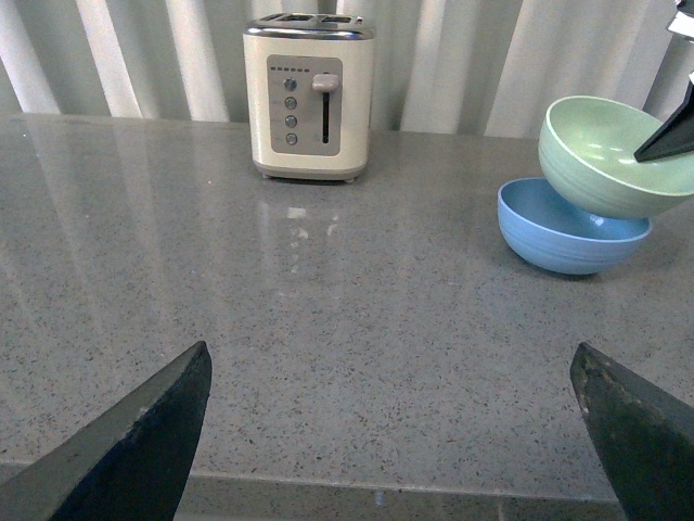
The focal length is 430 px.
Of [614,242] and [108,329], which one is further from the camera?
[614,242]

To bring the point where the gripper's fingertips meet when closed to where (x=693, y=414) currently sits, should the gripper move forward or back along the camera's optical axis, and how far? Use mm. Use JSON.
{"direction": "back", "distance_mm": 25}

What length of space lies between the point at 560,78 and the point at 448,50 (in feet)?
0.671

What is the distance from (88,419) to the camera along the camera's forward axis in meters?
0.255

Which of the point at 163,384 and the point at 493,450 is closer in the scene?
the point at 163,384

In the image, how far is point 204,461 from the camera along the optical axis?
0.776 ft

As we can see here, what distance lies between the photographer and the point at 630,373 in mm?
87

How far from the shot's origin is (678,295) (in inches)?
15.11

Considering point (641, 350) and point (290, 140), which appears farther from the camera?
point (290, 140)

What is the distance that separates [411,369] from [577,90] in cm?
69.5

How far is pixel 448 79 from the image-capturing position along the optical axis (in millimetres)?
747

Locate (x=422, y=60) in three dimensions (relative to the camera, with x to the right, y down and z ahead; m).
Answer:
(0.127, -0.348, 0.725)

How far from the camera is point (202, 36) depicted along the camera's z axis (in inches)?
28.28

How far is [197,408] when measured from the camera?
9.2 centimetres

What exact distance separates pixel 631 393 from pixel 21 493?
3.98 inches

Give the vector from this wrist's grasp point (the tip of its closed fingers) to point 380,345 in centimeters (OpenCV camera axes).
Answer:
(1.6, 3.6, 21.6)

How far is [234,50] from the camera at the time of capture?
29.09 inches

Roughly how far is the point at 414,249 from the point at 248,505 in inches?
11.08

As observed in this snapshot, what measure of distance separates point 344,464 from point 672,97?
865 mm

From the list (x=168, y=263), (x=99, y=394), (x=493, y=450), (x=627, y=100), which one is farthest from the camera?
(x=627, y=100)

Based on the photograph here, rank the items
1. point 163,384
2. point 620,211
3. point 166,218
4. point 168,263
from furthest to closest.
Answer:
point 166,218 → point 168,263 → point 620,211 → point 163,384

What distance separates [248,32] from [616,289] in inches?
17.82

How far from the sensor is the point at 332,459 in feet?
0.787

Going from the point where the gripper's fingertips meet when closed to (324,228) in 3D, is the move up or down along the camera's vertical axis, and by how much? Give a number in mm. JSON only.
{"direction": "up", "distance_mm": 63}

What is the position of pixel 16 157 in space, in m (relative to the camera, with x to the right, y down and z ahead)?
(-0.478, -0.158, 0.621)

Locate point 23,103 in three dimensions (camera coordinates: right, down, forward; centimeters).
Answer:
(-60.1, -30.3, 79.6)

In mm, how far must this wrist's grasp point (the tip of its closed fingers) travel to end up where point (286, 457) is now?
168
